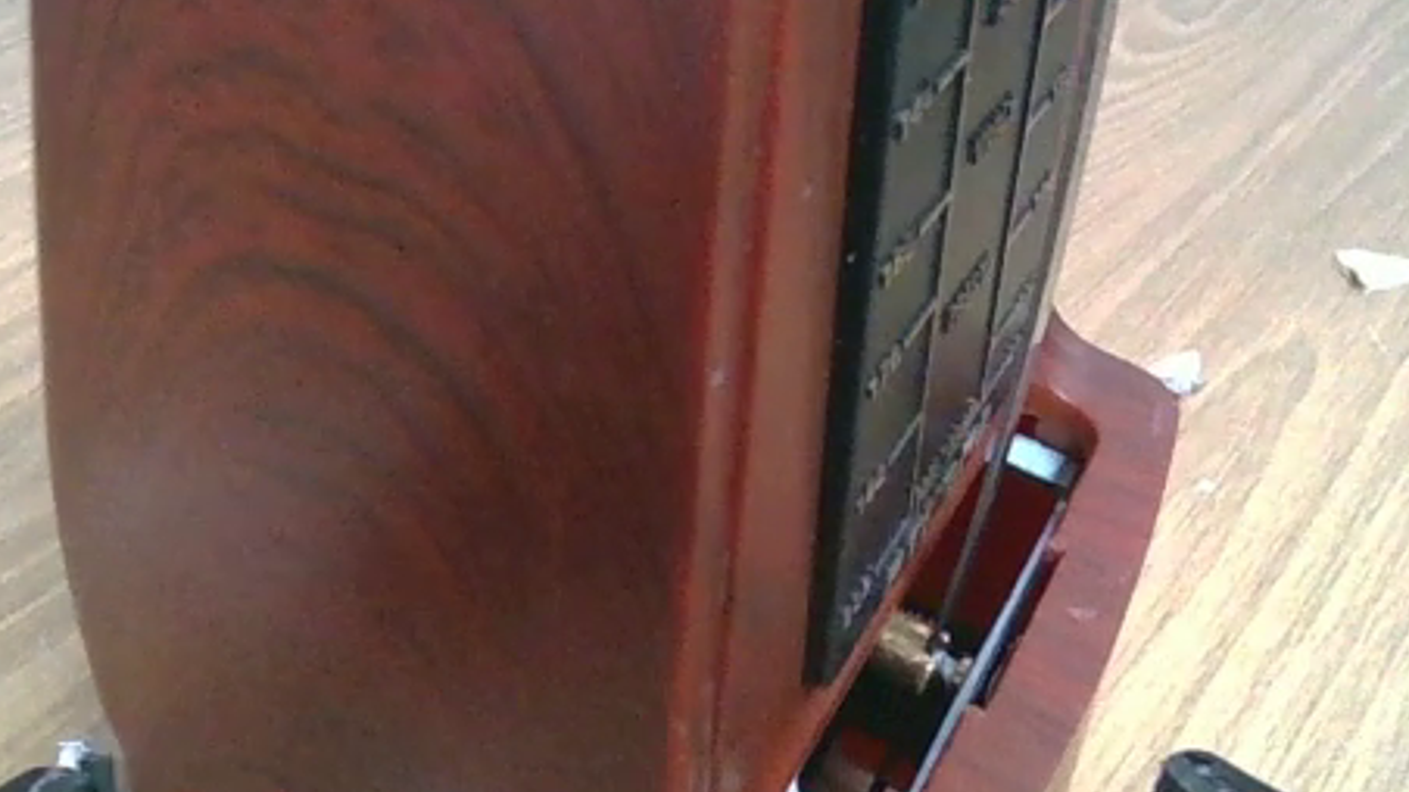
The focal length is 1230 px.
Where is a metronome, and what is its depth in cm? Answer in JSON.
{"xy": [606, 500], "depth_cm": 7.3}
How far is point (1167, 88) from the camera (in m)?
0.299
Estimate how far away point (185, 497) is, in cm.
10.3
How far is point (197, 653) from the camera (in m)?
0.116
